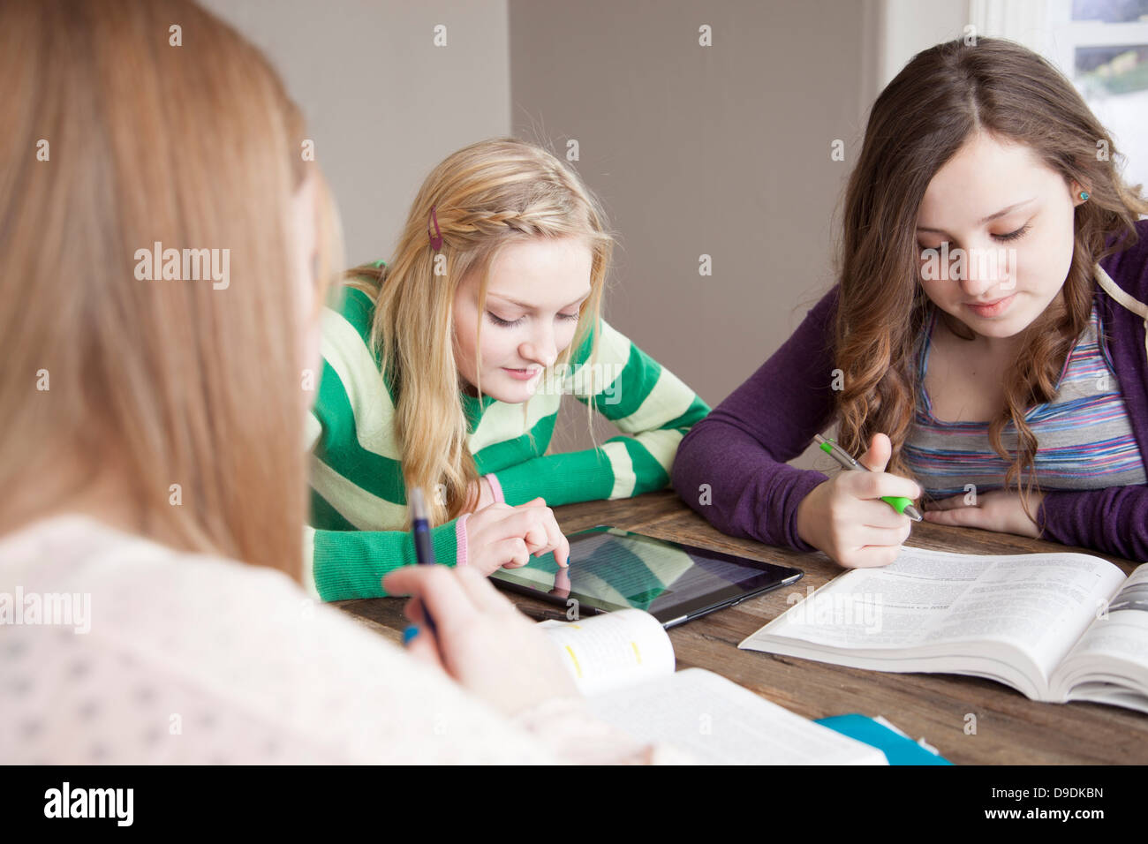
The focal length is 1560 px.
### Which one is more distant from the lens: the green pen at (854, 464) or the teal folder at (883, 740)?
green pen

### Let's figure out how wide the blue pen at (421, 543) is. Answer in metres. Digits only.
0.008

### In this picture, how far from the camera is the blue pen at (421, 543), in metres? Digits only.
0.880

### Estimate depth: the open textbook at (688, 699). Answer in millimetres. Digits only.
889

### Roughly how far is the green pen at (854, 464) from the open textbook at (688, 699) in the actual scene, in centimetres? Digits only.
37.9

